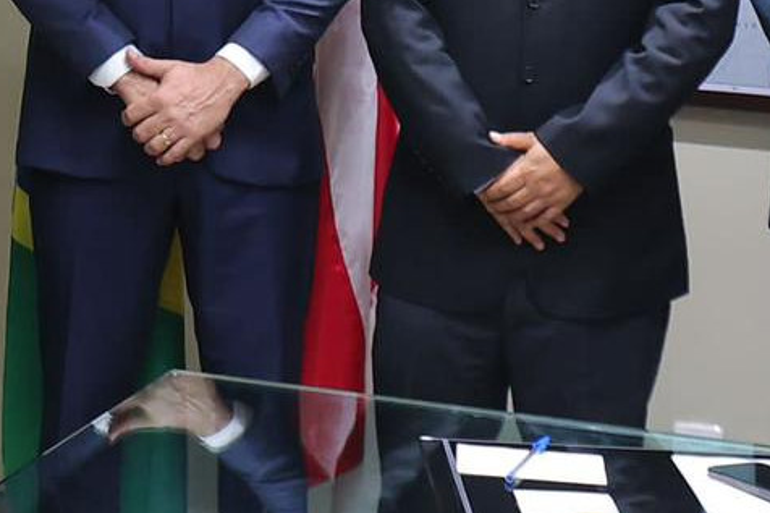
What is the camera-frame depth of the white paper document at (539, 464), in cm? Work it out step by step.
Opposite edges: (452, 459), (606, 472)
Actual size across the line of sight ≈ 15.0 cm
Size in the image = √((606 − 452)² + (472 − 459)²) = 155 px
Focal length ≈ 1850 px
Depth = focal length × actual size / size in the image = 1850 × 15.0 / 155 = 179.0 cm
